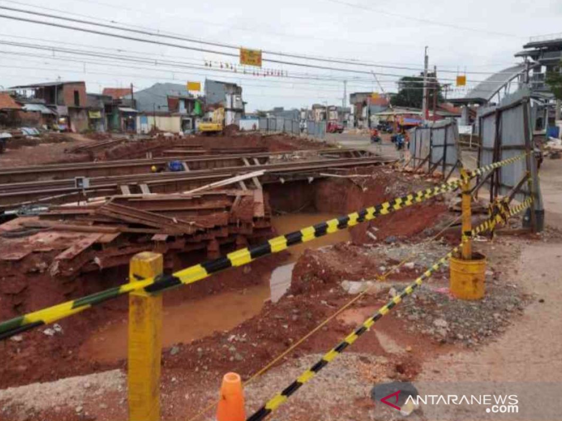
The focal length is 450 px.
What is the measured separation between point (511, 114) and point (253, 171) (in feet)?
33.7

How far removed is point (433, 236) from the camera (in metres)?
8.15

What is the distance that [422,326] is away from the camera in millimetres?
4451

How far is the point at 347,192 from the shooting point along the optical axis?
59.0ft

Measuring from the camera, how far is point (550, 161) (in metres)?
23.1

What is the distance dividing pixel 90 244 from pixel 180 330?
2.29 m

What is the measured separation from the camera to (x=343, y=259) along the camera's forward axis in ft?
23.5

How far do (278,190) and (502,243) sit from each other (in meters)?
11.4

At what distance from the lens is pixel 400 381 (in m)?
3.54

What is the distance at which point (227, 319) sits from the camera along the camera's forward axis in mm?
8332

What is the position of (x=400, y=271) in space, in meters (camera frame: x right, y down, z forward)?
(1.64, 0.84, 6.18)

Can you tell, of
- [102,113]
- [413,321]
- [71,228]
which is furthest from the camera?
[102,113]

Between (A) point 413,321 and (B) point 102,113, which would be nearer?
(A) point 413,321

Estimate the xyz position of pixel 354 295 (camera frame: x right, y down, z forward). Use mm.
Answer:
(889, 1025, 5414)

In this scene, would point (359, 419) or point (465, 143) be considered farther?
point (465, 143)

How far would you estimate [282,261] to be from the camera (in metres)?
11.5

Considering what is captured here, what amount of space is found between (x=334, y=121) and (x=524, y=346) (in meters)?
59.7

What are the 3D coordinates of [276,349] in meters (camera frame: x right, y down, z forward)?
(-0.05, 1.33, 4.32)

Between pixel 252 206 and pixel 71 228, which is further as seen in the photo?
pixel 252 206

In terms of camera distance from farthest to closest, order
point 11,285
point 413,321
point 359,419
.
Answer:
1. point 11,285
2. point 413,321
3. point 359,419

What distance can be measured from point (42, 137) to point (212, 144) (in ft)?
48.9

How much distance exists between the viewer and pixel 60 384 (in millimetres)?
3959

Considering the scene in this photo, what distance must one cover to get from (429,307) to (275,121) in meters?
41.3
